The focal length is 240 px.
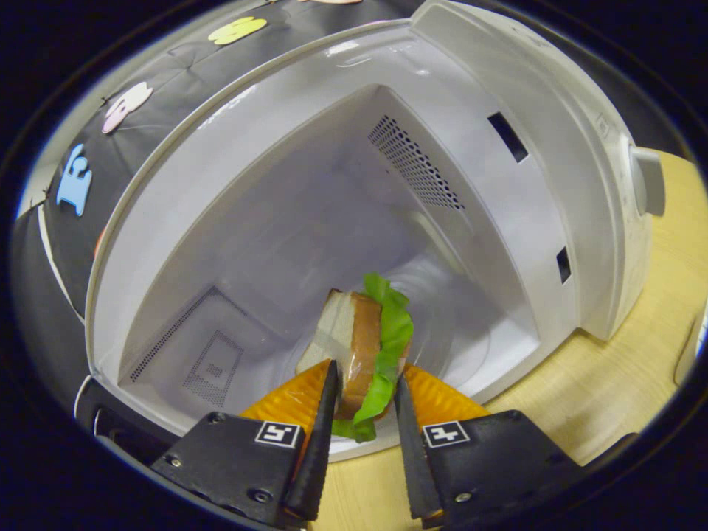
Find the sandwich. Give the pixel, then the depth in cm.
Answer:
(363, 346), 11.3 cm

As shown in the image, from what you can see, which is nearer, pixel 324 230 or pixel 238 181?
pixel 238 181

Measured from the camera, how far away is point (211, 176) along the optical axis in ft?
0.21

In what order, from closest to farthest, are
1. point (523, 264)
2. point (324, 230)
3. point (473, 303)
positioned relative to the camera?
point (523, 264), point (473, 303), point (324, 230)

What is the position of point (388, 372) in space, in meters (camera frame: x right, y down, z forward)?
(0.017, 0.062, 0.107)

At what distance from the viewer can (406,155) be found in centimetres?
9.8

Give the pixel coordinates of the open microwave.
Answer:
[400,184]

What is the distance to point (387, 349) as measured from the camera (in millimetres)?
114

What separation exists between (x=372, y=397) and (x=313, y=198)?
0.834ft

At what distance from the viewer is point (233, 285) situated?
0.31 metres

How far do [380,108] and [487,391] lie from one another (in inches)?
7.81

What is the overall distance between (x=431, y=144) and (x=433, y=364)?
0.18m

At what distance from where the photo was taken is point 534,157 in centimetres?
6.5

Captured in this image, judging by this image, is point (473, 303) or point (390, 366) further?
point (473, 303)

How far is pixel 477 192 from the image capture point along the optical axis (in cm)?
7.5

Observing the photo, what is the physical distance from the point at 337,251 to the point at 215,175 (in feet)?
0.83

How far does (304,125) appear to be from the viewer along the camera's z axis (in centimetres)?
6.1

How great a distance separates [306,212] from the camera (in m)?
0.28

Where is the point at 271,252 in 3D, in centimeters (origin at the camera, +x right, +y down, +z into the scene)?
(-10.9, -2.0, 29.9)
